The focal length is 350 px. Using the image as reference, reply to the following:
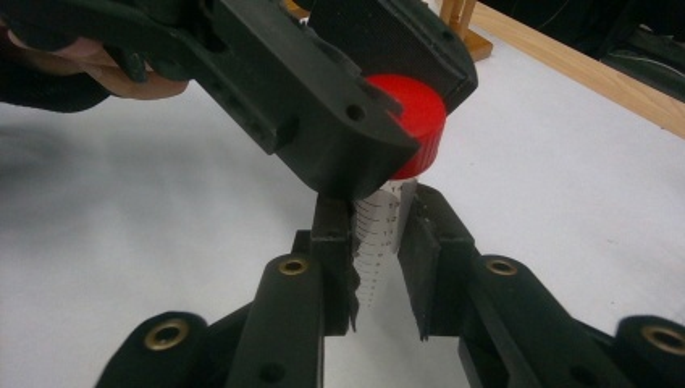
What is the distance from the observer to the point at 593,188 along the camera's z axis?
267mm

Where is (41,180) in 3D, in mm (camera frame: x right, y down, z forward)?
(-229, -11, 266)

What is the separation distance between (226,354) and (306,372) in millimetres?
23

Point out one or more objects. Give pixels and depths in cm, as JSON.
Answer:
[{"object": "white desk", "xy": [566, 186], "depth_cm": 26.8}, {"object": "tube", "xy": [380, 235], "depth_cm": 9.4}]

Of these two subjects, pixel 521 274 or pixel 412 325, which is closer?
pixel 521 274

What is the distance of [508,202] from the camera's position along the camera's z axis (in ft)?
0.845

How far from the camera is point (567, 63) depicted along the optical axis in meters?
0.414

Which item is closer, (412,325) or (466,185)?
(412,325)

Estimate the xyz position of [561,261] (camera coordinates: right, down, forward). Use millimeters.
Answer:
(144, 43, 228)

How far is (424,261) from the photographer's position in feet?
0.265

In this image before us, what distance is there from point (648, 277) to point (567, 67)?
28.5 centimetres

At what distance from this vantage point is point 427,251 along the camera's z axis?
7.9cm

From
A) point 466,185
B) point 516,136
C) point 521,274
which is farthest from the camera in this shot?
point 516,136

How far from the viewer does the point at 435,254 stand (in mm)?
75

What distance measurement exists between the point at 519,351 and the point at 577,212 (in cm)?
24.8

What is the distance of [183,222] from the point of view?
0.244m

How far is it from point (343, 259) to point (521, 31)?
0.509 metres

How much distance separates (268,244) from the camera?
23.4cm
